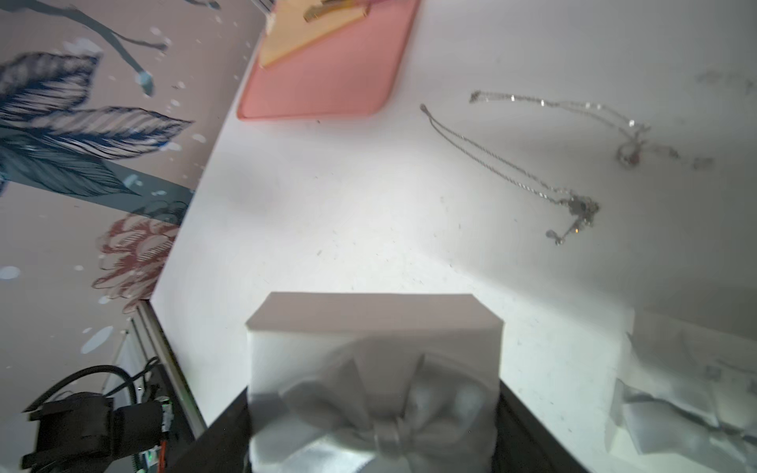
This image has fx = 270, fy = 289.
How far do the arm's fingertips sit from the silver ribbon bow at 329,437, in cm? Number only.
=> 3
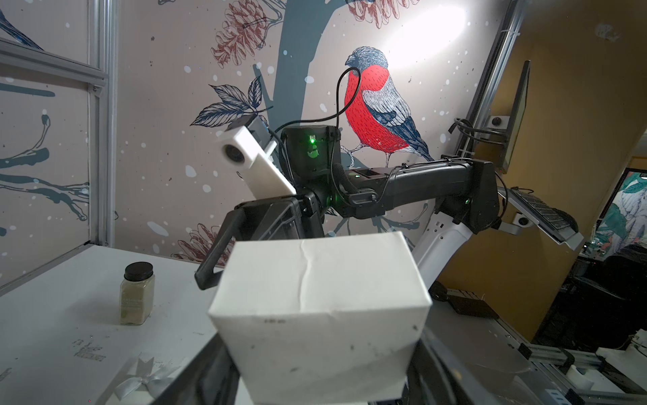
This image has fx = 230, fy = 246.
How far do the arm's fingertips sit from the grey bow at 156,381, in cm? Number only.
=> 39
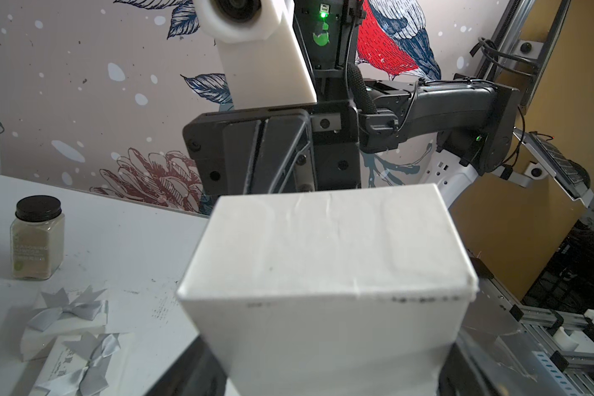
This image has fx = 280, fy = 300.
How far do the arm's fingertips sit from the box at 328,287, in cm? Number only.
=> 4
